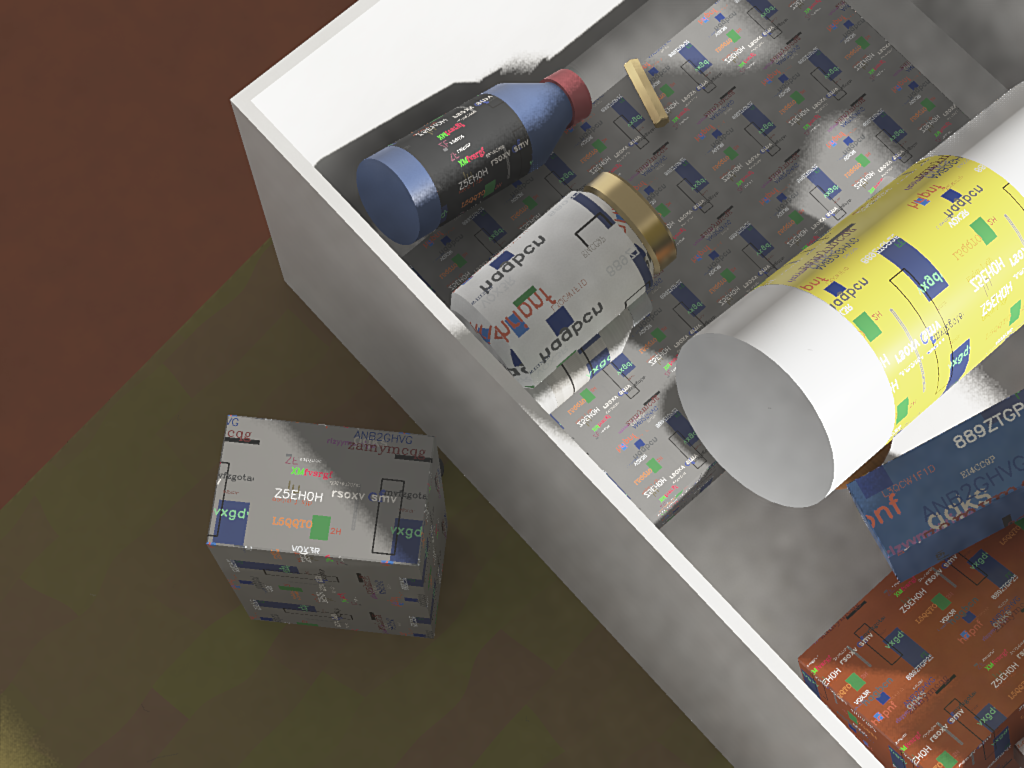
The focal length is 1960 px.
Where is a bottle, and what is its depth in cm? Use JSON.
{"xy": [468, 154], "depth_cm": 100.7}
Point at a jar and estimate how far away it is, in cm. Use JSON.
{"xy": [565, 277], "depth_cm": 94.0}
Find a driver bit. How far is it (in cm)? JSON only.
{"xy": [646, 93], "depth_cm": 108.1}
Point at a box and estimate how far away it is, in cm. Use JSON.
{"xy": [330, 525], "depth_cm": 90.6}
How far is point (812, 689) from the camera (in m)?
0.997
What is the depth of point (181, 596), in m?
1.058
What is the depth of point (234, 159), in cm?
213.1
